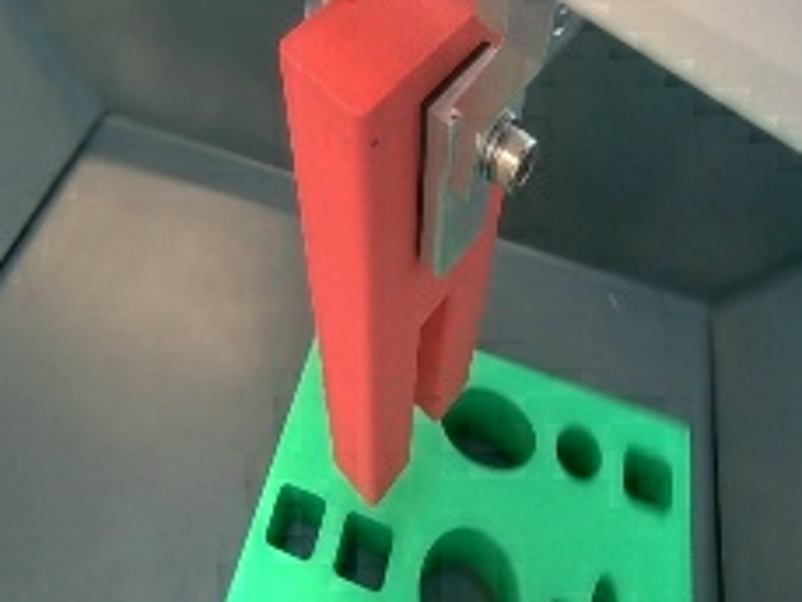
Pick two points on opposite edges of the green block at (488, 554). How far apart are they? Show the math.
Physical size: about 23.9 cm
Endpoints: (243, 554), (688, 554)
Size in the image = 688 - 243 = 445 px
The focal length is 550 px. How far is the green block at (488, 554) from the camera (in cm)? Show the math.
Depth = focal length * physical size / size in the image = 550 * 23.9 / 445 = 29.5 cm
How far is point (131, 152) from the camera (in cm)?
48.1
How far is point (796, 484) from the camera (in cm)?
31.9
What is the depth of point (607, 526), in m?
0.30
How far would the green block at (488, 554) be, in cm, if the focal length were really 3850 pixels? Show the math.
Depth = focal length * physical size / size in the image = 3850 * 23.9 / 445 = 206.8 cm
